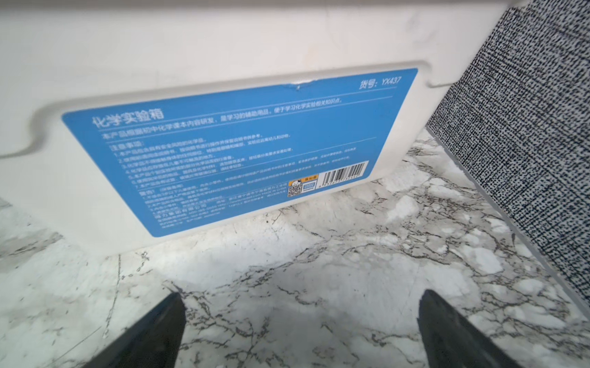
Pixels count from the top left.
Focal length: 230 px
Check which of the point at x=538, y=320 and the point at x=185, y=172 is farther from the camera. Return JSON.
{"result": "point at x=538, y=320"}
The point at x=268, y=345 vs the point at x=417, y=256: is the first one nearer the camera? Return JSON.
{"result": true}
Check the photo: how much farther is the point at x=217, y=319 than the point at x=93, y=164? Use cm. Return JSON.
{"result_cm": 4.6}
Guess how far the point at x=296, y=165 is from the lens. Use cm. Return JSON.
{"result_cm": 16.2}
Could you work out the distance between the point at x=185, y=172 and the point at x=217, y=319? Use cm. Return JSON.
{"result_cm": 9.2}
